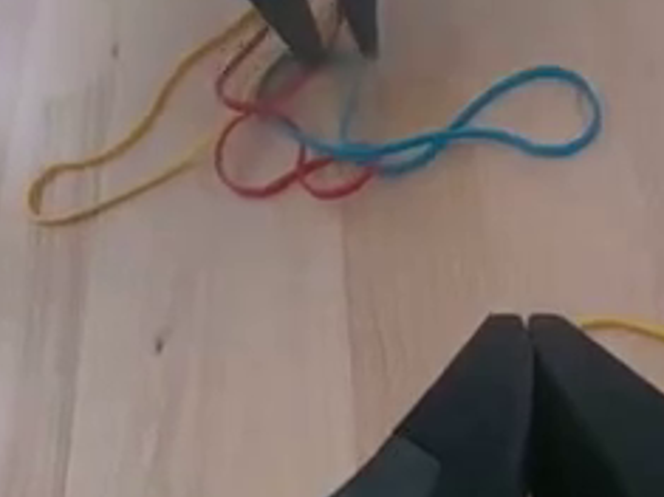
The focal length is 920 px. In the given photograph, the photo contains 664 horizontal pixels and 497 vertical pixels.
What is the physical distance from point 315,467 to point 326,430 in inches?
0.42

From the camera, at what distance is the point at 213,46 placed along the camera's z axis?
364mm

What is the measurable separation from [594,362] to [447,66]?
236 mm

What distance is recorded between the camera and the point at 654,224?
25.1cm

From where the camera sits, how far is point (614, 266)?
0.250 meters

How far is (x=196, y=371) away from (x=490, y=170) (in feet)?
0.361

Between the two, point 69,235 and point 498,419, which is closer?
point 498,419

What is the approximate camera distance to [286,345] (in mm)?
281

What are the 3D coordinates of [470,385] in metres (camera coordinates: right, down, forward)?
(0.013, 0.012, 0.083)

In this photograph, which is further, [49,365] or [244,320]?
[49,365]

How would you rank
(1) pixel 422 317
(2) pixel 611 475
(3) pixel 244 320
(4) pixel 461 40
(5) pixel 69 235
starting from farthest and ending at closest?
(5) pixel 69 235, (4) pixel 461 40, (3) pixel 244 320, (1) pixel 422 317, (2) pixel 611 475

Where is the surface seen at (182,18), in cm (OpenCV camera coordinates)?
(-6.0, -9.4, 38.1)

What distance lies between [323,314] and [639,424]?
0.209 meters

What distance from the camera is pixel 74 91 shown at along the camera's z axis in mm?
383

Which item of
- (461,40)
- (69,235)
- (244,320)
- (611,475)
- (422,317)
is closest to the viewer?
(611,475)

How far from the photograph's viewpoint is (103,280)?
325 mm

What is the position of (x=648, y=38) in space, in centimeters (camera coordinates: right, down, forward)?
(10.2, -6.8, 28.3)

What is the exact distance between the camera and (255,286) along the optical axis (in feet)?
0.974

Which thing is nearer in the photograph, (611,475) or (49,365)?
(611,475)

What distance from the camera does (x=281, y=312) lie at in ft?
0.945

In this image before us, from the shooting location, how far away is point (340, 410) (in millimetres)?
263

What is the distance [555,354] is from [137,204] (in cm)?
26.1

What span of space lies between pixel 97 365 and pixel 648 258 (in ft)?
0.579
